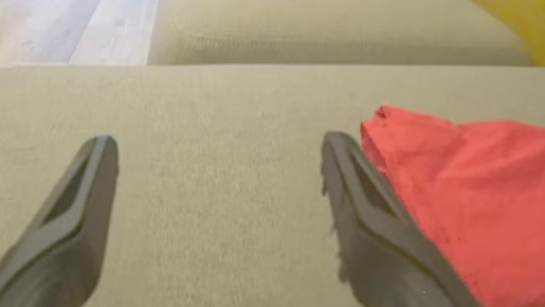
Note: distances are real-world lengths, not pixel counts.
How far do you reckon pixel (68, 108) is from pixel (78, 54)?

Somewhere around 1085mm.

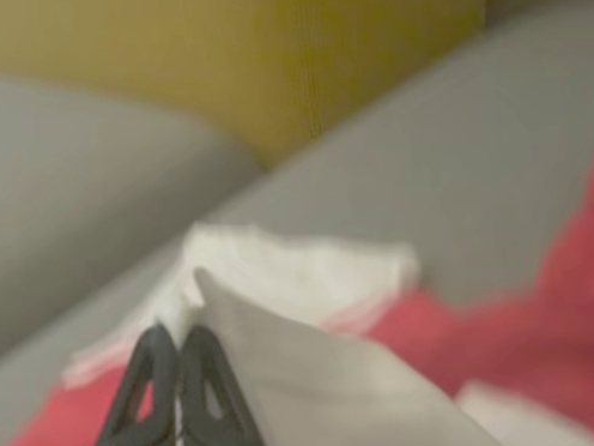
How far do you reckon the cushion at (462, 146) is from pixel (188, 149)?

Somewhere around 271mm.

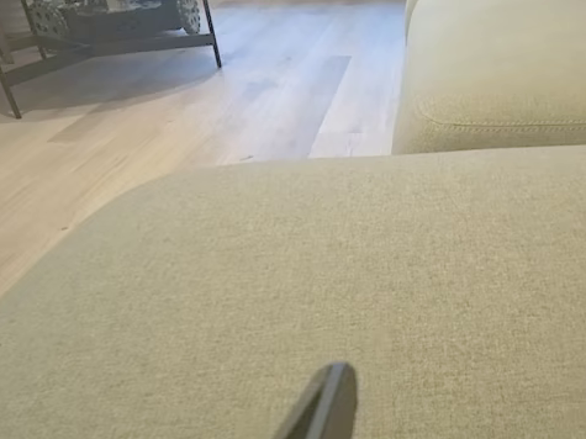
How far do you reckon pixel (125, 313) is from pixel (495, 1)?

Somewhere around 1056mm.

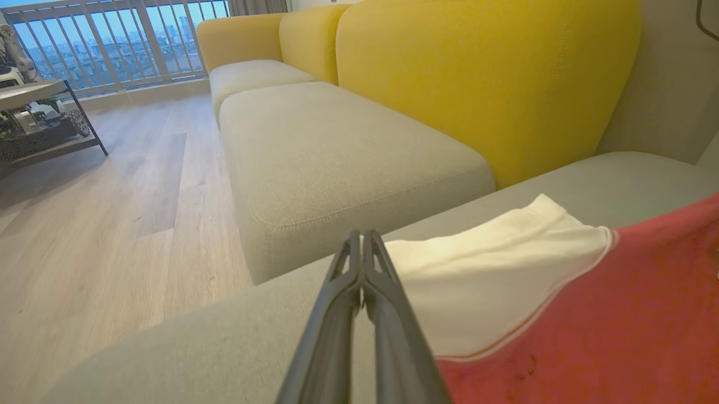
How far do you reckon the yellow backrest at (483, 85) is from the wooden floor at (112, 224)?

Somewhere around 1409mm.

